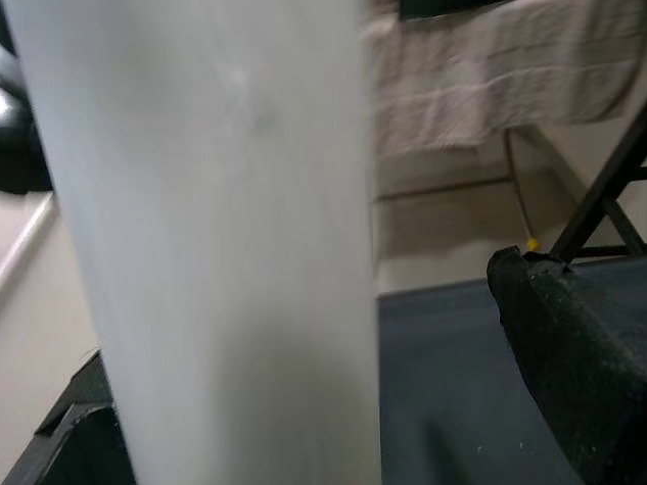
striped beige towel visible: Y
depth to the spot at (96, 387) (centimetres): 6.2
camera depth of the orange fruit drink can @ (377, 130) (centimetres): Not visible
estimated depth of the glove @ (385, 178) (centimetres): No glove in view
